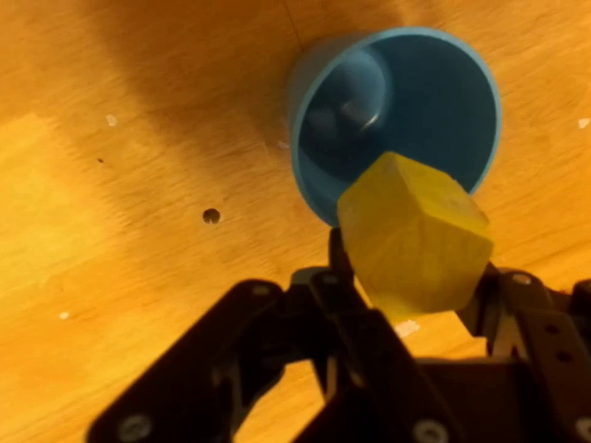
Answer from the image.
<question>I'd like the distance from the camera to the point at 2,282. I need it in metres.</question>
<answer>0.250 m</answer>
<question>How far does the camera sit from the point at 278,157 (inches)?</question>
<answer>9.6 in</answer>
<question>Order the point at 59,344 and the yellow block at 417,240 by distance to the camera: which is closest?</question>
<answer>The yellow block at 417,240</answer>
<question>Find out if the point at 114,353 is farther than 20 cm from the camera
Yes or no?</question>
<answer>Yes</answer>
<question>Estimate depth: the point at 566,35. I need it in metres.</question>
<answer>0.238 m</answer>
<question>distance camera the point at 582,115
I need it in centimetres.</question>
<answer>26.1 cm</answer>
